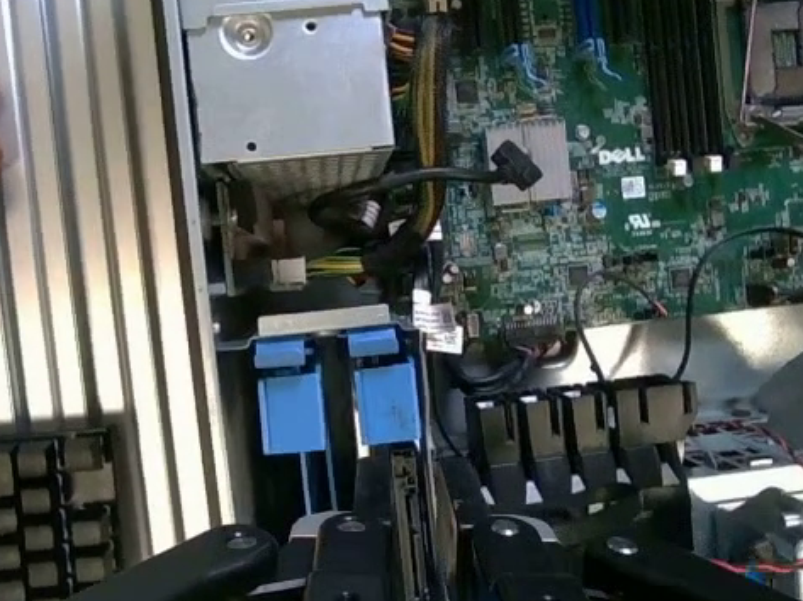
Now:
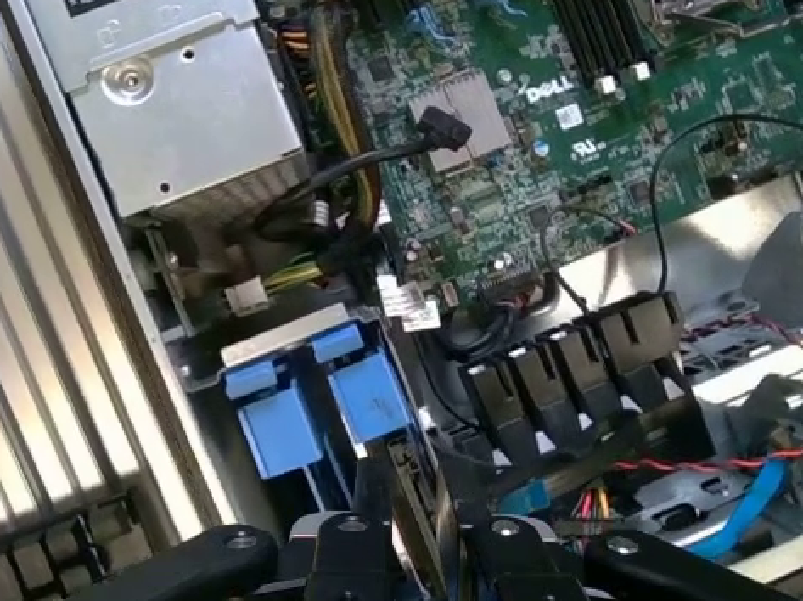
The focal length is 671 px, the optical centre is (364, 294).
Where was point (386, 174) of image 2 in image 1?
[446, 192]
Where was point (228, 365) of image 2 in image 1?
[261, 334]
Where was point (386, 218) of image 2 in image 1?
[438, 235]
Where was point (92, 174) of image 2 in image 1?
[187, 114]
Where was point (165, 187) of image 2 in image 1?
[252, 146]
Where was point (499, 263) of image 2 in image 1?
[528, 309]
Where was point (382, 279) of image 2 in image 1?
[418, 293]
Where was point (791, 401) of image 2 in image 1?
[789, 519]
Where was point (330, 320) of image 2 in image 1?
[370, 318]
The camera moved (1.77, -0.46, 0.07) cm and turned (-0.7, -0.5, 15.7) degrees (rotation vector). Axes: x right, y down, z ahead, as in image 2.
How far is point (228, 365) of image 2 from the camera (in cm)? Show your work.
Match in image 1: (261, 334)
Lens distortion: small
Without the rotation = (261, 334) rotated by (0.7, 0.5, -15.7) degrees = (281, 351)
Disparity in x = 281 - 228 = 53 px
Pixels from centre = 281 - 364 = -83 px
Depth = (focal length * move right - pixels from centre * move ahead) / disparity = (671 * 1.77 - (-83) * 0.07) / 53 = (1187.67 - (-5.81)) / 53 = 1193.48 / 53 = 22.5 cm
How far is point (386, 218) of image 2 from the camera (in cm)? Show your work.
Match in image 1: (438, 235)
Lens distortion: small
Without the rotation = (438, 235) rotated by (0.7, 0.5, -15.7) degrees = (424, 208)
Disparity in x = 424 - 386 = 38 px
Pixels from centre = 424 - 364 = 60 px
Depth = (focal length * move right - pixels from centre * move ahead) / disparity = (671 * 1.77 - 60 * 0.07) / 38 = (1187.67 - 4.2) / 38 = 1183.47 / 38 = 31.1 cm
